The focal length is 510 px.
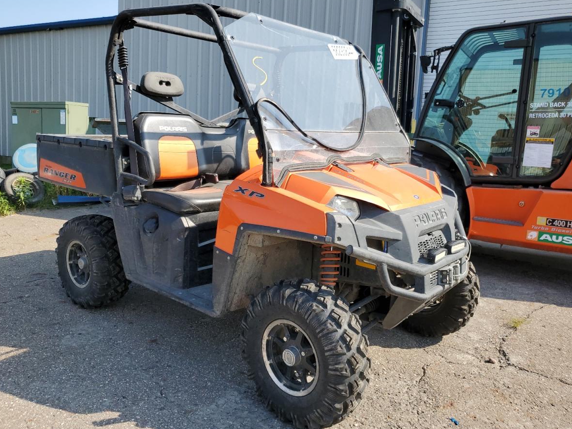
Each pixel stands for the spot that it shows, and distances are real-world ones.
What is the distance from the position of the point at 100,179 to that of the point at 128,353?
131 centimetres

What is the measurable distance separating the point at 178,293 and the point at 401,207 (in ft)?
4.96

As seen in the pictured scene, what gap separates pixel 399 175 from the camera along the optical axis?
3109 millimetres

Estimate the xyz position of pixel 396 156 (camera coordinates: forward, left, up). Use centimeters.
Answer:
(357, -76, 40)

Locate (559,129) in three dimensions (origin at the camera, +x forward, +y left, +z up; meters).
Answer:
(4.99, -2.64, 0.82)

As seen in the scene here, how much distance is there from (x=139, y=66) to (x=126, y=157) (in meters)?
8.64

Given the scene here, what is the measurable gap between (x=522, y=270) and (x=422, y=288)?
142 inches

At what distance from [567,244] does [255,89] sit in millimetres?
3484

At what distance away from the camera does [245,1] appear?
32.4 ft

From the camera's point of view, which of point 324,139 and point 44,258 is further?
point 44,258

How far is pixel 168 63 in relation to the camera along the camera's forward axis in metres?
11.0

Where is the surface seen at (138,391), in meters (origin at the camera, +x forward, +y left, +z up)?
(2.94, 0.85, -1.01)

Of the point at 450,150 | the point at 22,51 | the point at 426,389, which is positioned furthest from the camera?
the point at 22,51

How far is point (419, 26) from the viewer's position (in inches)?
222

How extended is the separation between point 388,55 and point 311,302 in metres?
3.60

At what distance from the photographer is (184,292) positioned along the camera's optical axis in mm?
3290

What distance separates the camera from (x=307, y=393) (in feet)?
8.44

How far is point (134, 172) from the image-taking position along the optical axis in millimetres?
3597

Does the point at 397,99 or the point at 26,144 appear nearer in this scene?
the point at 397,99

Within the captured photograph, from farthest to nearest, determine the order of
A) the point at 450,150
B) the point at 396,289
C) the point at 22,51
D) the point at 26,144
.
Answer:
the point at 22,51 > the point at 26,144 > the point at 450,150 > the point at 396,289

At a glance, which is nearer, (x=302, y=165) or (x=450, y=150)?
(x=302, y=165)

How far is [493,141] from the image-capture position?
530cm

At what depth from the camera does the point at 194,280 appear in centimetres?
336
